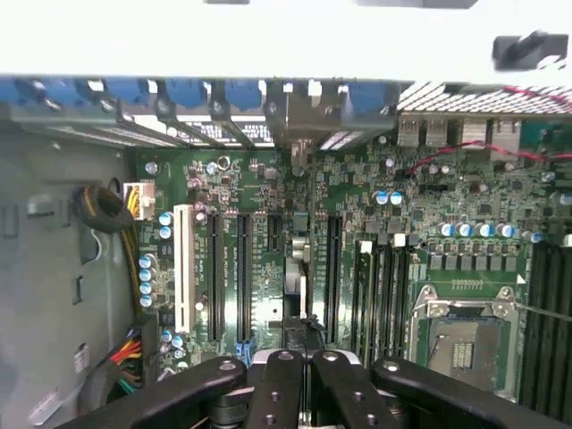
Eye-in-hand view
Operator: Tell me how far into the scene the surface at column 299, row 355 sits, measured from the camera. Measure in centimetres.
Robot: 11.3 cm
Operator: Tell me how far into the scene the surface at column 539, row 294 sits, measured from the camera. Measure in centimetres.
Robot: 24.5 cm
Operator: Tell me how far into the scene the surface at column 424, row 47 sits, measured from the camera. Measure in centimetres.
Robot: 8.7 cm
Operator: Tell me how far into the scene the surface at column 18, row 96 sits, measured from the camera. Measure in centimetres.
Robot: 12.3 cm
Operator: Tell me how far into the scene the surface at column 175, row 222 sits, measured from the camera. Measure in centimetres.
Robot: 23.1 cm
Operator: Tell me how far into the scene the surface at column 397, row 304 sits, measured from the camera. Measure in centimetres.
Robot: 24.6 cm
Operator: What depth does the camera see the surface at column 499, row 320 at? Measure in centimetres.
Robot: 24.5 cm
